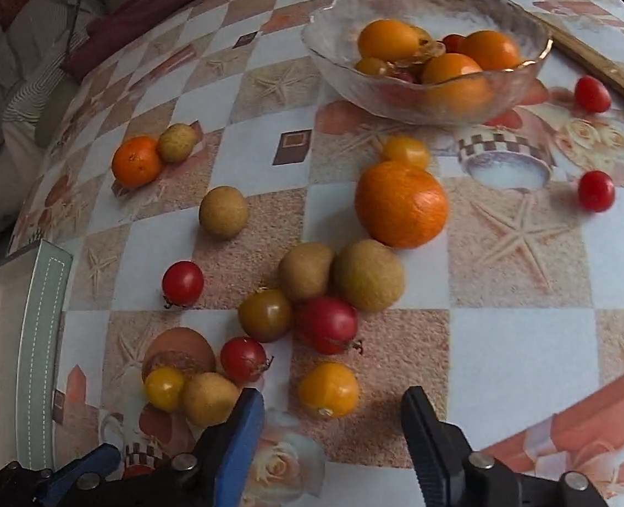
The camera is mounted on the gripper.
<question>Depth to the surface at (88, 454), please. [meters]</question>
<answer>0.132</answer>
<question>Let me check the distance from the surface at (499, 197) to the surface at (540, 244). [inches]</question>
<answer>1.1</answer>
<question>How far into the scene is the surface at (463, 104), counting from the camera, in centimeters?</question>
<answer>12.7</answer>
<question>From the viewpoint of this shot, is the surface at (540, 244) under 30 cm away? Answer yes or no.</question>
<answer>Yes</answer>
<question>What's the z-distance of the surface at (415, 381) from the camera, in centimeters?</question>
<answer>11.9</answer>
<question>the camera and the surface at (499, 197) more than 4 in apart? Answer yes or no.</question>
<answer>Yes</answer>
